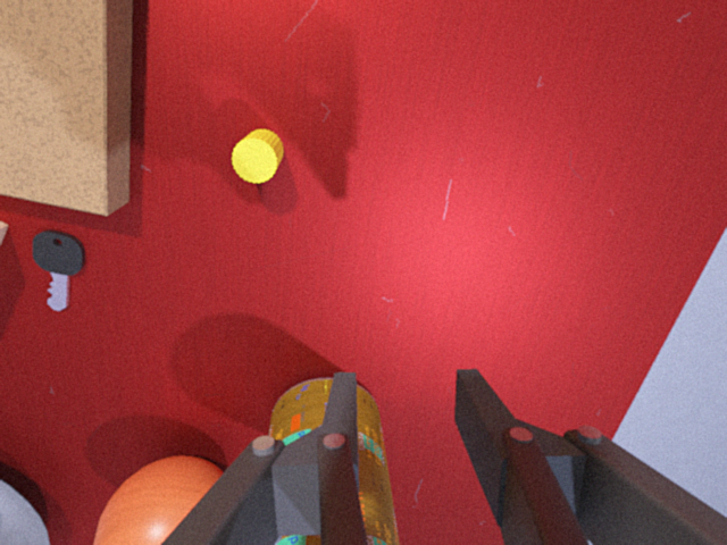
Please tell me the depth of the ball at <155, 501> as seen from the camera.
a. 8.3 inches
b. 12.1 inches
a
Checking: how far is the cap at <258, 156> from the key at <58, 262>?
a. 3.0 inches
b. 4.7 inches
b
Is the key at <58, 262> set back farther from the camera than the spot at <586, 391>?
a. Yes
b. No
b
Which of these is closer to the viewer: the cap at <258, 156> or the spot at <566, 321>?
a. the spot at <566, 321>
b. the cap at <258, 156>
b
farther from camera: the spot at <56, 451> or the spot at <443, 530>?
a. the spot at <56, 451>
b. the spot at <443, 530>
b
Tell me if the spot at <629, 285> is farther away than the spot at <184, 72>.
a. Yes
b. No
a
